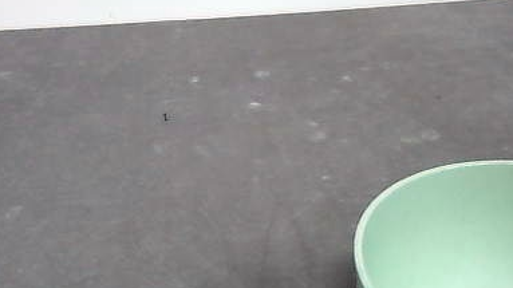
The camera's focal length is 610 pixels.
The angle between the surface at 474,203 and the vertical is 16 deg.
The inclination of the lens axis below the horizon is 27 deg.
